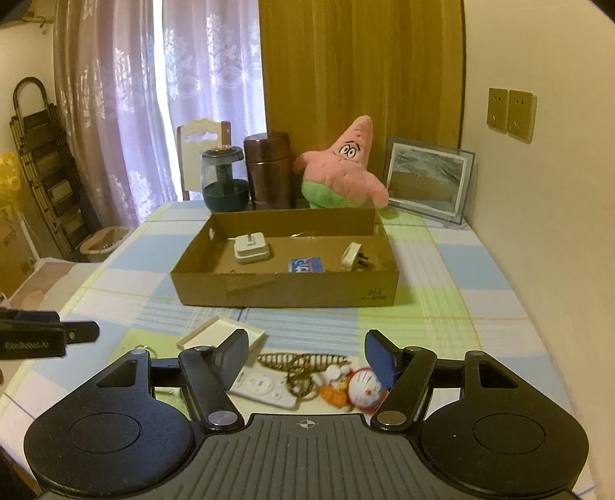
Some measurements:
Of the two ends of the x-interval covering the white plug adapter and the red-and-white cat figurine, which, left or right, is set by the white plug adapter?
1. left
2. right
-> 1. left
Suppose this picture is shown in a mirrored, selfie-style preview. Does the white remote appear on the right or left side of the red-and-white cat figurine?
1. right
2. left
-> 1. right
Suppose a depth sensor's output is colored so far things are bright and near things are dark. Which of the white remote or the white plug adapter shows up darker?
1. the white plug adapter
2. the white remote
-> 2. the white remote
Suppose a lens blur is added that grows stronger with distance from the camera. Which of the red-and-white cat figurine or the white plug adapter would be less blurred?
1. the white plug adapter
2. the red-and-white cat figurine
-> 2. the red-and-white cat figurine
